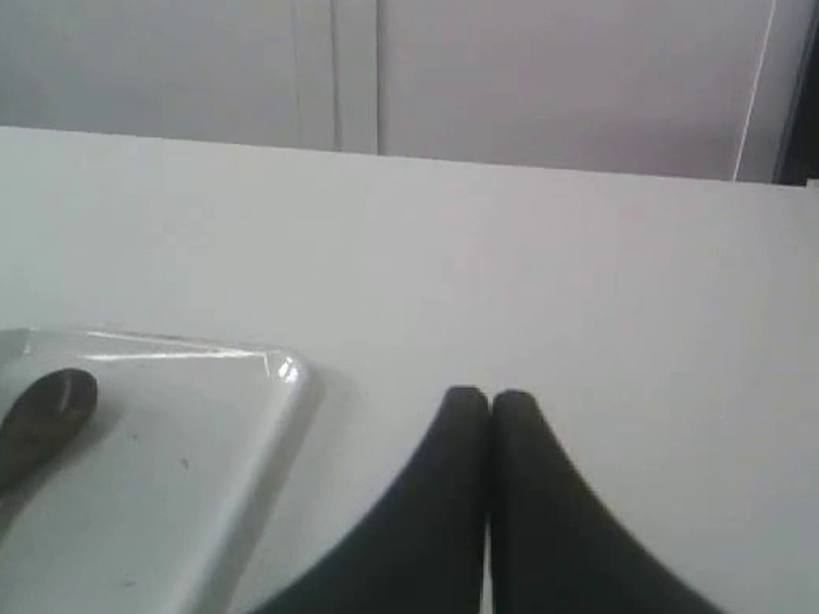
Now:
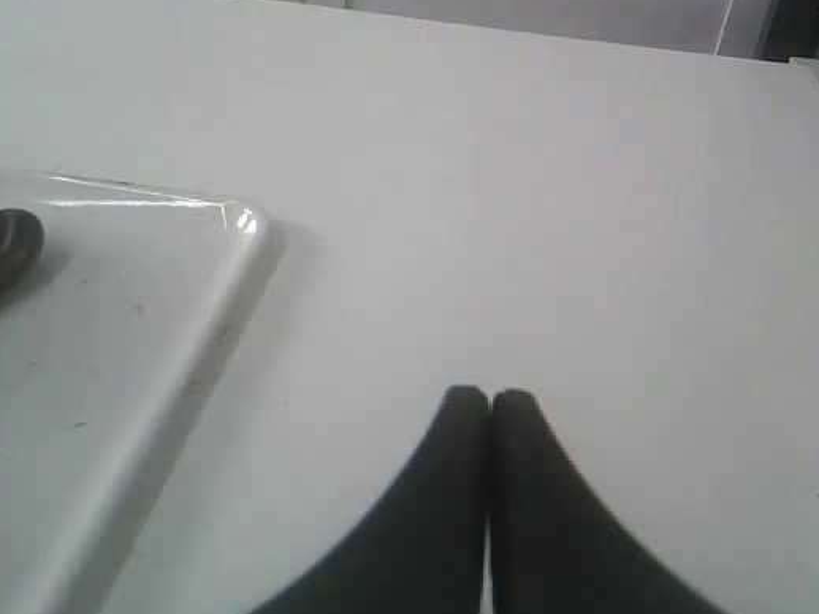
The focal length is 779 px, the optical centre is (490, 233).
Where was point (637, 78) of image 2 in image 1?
[659, 207]
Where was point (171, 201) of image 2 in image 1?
[217, 353]
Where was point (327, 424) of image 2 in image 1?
hidden
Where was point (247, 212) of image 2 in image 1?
[289, 361]
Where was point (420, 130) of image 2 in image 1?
[452, 269]
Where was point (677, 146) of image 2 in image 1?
[702, 273]
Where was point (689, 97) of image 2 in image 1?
[711, 223]
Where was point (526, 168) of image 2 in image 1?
[556, 302]
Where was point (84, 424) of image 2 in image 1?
[133, 586]
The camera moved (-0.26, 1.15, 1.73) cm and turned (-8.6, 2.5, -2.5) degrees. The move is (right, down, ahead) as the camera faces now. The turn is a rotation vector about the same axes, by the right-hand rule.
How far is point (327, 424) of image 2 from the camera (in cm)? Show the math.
In image 1: hidden, so can't triangulate
Depth by eye ≈ 32.5 cm
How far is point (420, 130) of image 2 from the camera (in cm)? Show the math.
In image 1: (452, 269)
Lens distortion: small
Without the rotation = (452, 269) rotated by (8.6, -2.5, 2.5) degrees = (419, 149)
Disparity in y = 149 − 130 = 19 px
Pixels from centre = 149 − 233 = -84 px
Depth = (focal length × move down − pixels from centre × move ahead) ÷ disparity = (779 × 1.15 − (-84) × 1.73) ÷ 19 = (895.85 − (-145.32)) ÷ 19 = 1041.17 ÷ 19 = 54.8 cm
